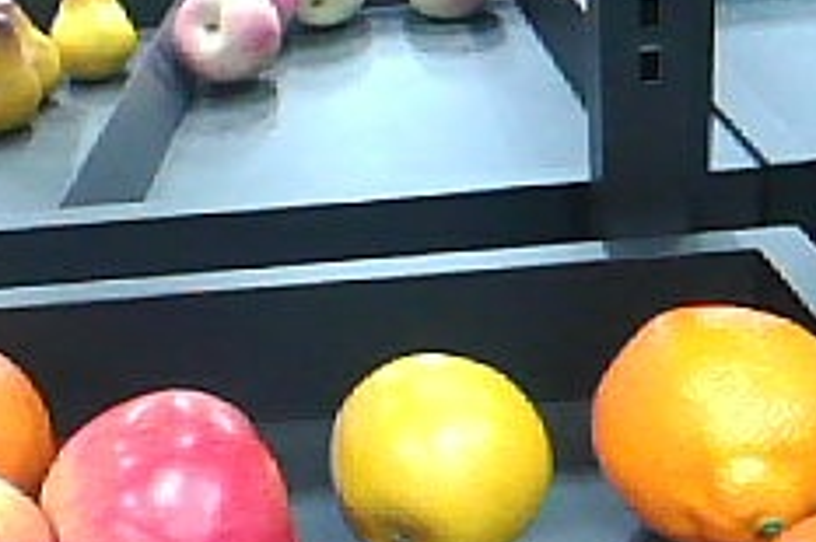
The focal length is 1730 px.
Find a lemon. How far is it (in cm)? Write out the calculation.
Location: (439, 449)
Opposite edges: (330, 463), (551, 463)
Size in the image = 551 - 330 = 221 px
True size: about 8.3 cm
Distance = focal length * true size / size in the image = 1730 * 8.3 / 221 = 65.0 cm
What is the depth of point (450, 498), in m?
0.64
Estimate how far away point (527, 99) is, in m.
1.27
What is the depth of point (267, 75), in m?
1.40
